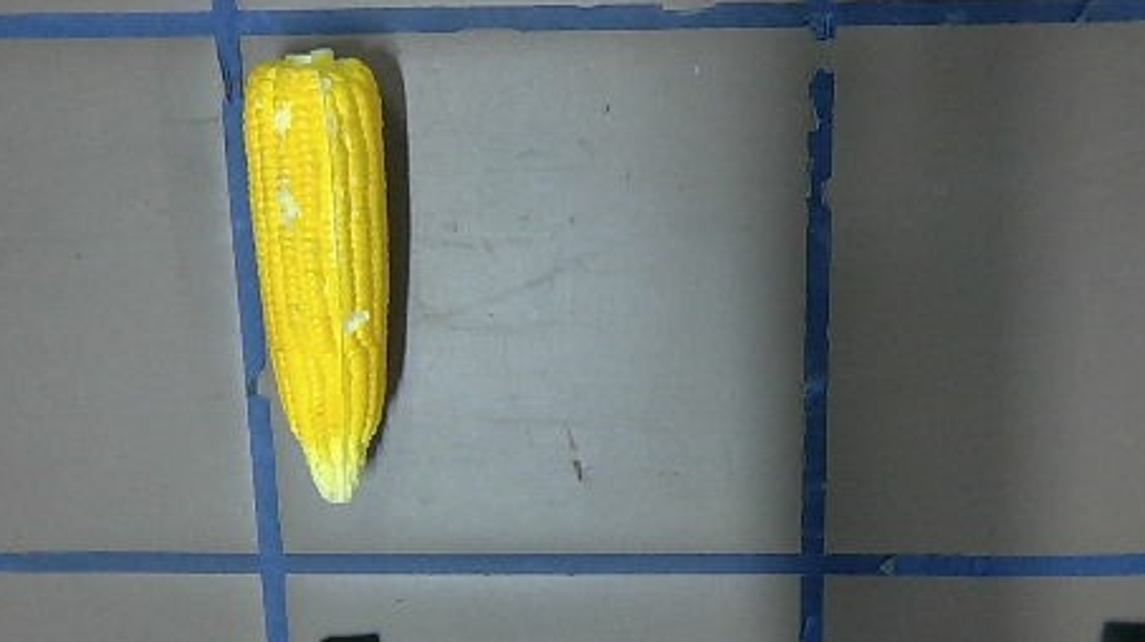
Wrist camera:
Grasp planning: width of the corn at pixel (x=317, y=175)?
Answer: The corn at pixel (x=317, y=175) is approximately 48 millimetres in width.
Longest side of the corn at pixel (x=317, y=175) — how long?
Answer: The longest visible dimension of the corn at pixel (x=317, y=175) is 183 millimetres.
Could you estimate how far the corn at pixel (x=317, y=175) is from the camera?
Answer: Measured from the camera, the corn at pixel (x=317, y=175) is 439 millimetres away.
